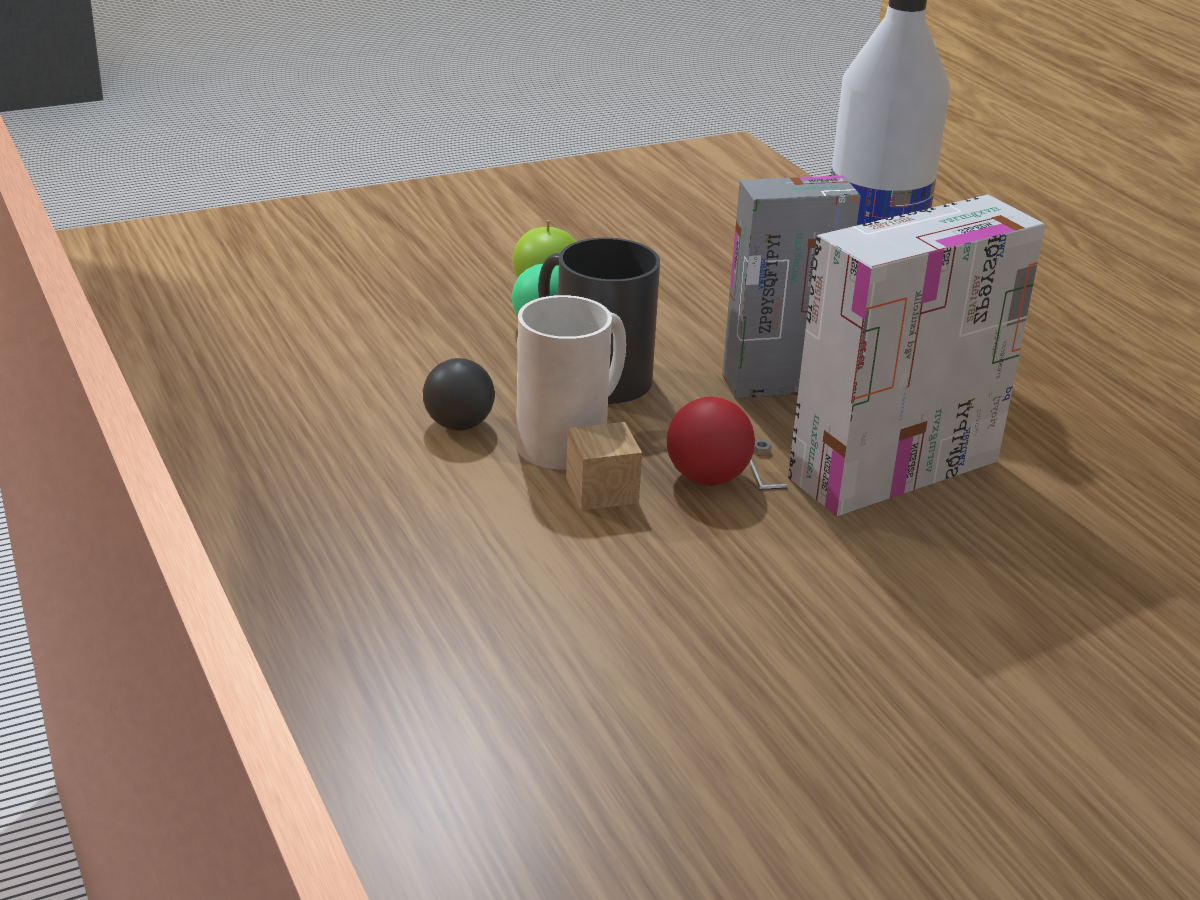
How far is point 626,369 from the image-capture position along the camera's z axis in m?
1.323

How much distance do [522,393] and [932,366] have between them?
1.001 ft

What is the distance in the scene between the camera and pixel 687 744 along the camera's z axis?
992 mm

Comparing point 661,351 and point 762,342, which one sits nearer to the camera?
point 762,342

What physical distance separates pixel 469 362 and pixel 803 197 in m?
0.290

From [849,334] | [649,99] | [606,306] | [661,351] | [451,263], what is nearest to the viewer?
[849,334]

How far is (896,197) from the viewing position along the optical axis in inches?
52.97

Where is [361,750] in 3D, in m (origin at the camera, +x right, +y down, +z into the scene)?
(-0.143, 0.180, 0.976)

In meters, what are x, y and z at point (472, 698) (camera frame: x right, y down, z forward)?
(-0.080, 0.156, 1.020)

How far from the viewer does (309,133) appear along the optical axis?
12.159 feet

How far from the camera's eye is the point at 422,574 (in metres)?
1.128

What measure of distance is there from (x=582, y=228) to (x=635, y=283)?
359 mm

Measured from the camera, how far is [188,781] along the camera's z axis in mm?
739

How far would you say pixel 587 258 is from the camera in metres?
1.348

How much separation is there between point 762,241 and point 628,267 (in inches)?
5.07

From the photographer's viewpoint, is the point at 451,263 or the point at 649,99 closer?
the point at 451,263

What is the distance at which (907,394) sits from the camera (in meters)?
1.184

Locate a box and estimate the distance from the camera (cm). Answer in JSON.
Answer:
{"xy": [777, 276], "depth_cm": 129.7}
